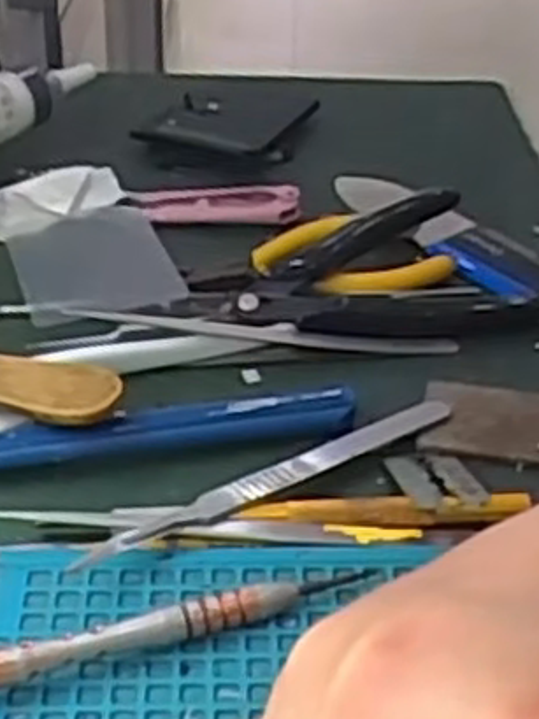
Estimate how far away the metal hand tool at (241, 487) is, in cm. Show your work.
Edge pixels: (73, 568), (445, 405)
Real size across the line of sight ≈ 11.5 cm
Size in pixels = √((445 - 73)² + (568 - 405)²) = 406 px
Focal length ≈ 1180 px
Distance from the camera = focal length × real size / size in pixels = 1180 × 11.5 / 406 = 33.4 cm
